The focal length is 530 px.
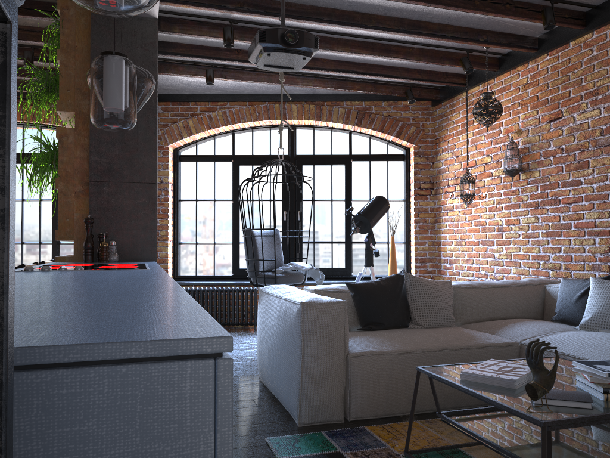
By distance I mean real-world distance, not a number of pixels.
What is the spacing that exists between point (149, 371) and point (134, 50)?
3.26 m

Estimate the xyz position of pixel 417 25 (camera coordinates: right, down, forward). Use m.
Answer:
(0.89, -1.64, 4.20)

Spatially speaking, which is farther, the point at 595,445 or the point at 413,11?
the point at 413,11

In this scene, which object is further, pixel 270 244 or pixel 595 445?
pixel 270 244

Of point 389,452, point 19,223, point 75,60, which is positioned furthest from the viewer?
point 19,223

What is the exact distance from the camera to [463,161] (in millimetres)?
5668

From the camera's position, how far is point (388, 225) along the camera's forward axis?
6.48 m

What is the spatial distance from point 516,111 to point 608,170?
47.5 inches

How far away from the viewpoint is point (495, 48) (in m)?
4.81

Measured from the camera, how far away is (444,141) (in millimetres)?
6032

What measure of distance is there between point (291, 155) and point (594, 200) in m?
3.49

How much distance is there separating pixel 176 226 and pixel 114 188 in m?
3.13

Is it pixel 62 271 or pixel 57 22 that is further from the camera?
pixel 57 22

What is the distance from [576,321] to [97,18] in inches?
144

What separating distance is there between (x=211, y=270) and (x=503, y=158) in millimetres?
39776

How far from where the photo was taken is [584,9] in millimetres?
4022

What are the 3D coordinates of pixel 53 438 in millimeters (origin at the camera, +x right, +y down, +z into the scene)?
(-245, 200, 515)

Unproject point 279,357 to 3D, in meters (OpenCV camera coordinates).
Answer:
(-0.15, 0.71, 2.98)

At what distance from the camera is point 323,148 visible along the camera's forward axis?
4427 centimetres

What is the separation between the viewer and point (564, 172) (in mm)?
4318

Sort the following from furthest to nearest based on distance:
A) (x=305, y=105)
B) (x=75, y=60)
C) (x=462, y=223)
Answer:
(x=305, y=105) > (x=462, y=223) > (x=75, y=60)

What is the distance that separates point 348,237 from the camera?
6.47 meters

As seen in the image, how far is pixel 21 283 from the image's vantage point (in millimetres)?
1386
